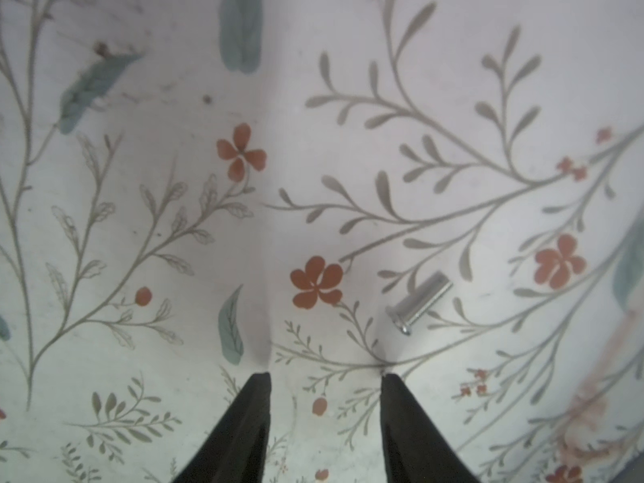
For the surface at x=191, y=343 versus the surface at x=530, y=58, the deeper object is the surface at x=191, y=343.
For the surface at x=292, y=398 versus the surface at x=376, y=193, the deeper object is the surface at x=292, y=398.
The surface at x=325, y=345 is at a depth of 10.1 centimetres.
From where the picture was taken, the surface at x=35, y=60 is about 7.8 centimetres away.
